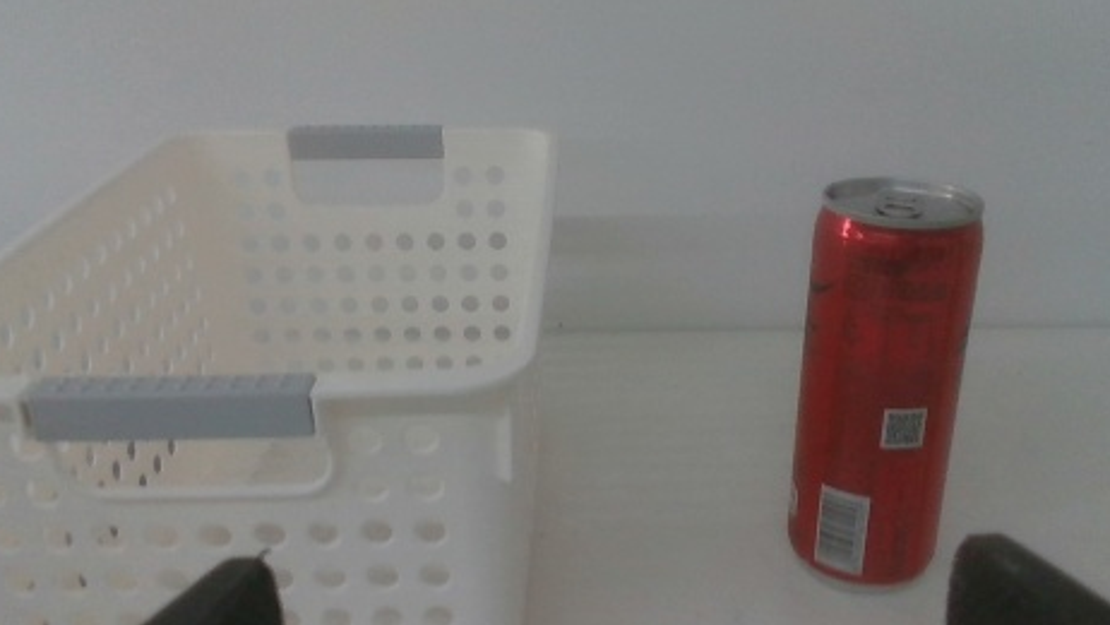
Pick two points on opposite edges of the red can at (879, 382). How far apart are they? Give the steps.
Real size: about 5.2 cm
Opposite edges: (804, 372), (959, 393)
Size in pixels = sqrt((959 - 804)^2 + (393 - 372)^2) = 156 px
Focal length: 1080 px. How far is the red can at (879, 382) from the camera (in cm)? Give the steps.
Distance from the camera = focal length * real size / size in pixels = 1080 * 5.2 / 156 = 36.0 cm
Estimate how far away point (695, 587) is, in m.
0.425
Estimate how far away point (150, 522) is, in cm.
29.8
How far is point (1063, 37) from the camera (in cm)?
57.4
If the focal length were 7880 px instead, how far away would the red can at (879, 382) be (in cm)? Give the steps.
Distance from the camera = focal length * real size / size in pixels = 7880 * 5.2 / 156 = 262.7 cm
